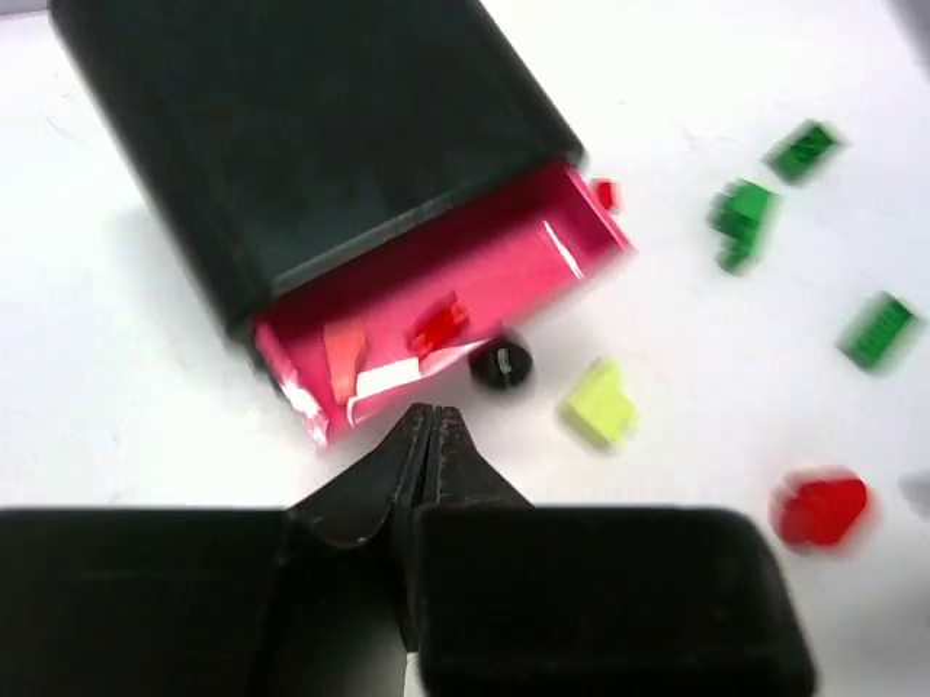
[request] With equal real widths, which would appear wider in the image: the pale yellow lego near (596, 410) or the small red lego near (446, 320)? Format: JSON
[reply] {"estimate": "the small red lego"}
[request] Should a stitched panorama frame go on the right or left edge to reveal more space on the pale yellow lego near (596, 410)'s side of the gripper? Format: JSON
[reply] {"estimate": "right"}
[request] If someone said the pale yellow lego near (596, 410) is to the right of the small red lego near (446, 320) in this photo, would they be right? Format: JSON
[reply] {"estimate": "yes"}
[request] At a constant speed, which of the small red lego near (446, 320) or the pale yellow lego near (596, 410) would the camera reach later if heading straight for it? Format: JSON
[reply] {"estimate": "the pale yellow lego"}
